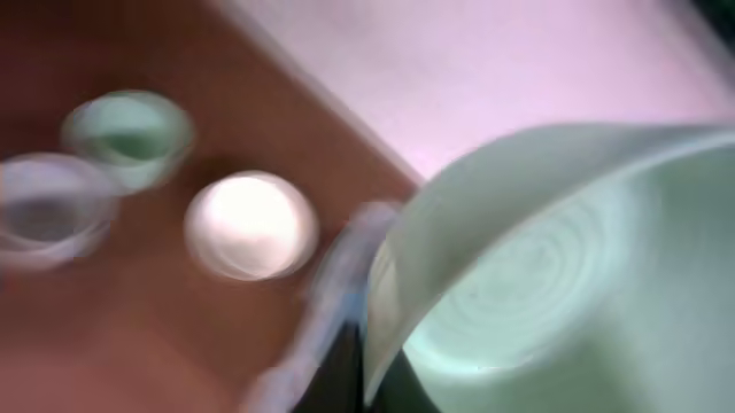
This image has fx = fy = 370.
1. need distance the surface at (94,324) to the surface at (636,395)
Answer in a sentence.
My estimate is 39.9 cm.
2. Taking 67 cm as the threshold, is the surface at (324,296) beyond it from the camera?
No.
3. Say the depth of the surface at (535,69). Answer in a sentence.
Its depth is about 45.9 cm.
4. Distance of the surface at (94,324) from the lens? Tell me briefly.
Somewhere near 33.3 cm.
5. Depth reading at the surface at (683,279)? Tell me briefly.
About 12.0 cm from the camera.
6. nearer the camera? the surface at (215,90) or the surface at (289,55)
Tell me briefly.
Going with the surface at (215,90).
